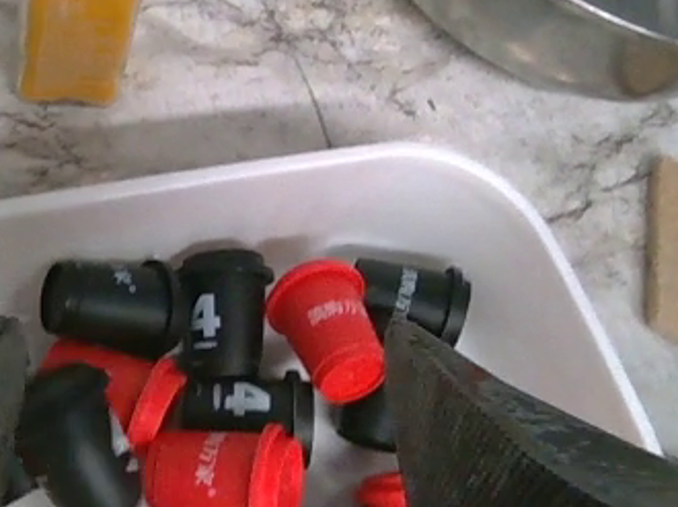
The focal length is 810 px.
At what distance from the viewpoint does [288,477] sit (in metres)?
0.24

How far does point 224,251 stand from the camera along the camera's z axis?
280 millimetres

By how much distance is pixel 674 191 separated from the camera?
41.9 cm

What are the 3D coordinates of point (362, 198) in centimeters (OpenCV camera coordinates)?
(0.8, -2.1, 30.4)

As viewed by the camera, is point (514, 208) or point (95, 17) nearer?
point (95, 17)

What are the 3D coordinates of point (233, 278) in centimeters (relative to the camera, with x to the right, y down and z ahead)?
(-3.7, 0.8, 27.6)

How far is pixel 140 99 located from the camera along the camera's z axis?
336 mm

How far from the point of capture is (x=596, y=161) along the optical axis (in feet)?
1.39

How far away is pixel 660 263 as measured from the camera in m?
0.39

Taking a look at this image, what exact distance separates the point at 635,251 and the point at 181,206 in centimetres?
23.9

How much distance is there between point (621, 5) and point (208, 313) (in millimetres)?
330

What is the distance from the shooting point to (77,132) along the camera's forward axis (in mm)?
317

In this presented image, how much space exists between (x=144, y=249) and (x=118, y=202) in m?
0.04

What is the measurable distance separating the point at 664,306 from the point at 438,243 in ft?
0.40

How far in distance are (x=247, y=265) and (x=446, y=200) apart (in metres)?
0.08

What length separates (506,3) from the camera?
36.6cm

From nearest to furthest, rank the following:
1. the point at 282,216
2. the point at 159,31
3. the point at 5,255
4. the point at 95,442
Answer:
1. the point at 95,442
2. the point at 5,255
3. the point at 282,216
4. the point at 159,31

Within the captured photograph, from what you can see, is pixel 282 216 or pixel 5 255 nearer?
pixel 5 255

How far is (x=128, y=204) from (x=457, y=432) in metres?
0.16

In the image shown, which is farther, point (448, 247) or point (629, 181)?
point (629, 181)

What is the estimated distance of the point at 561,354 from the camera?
0.977 ft

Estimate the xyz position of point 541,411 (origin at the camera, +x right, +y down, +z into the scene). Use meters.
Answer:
(0.025, 0.020, 0.106)

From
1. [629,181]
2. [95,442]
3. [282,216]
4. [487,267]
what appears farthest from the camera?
[629,181]
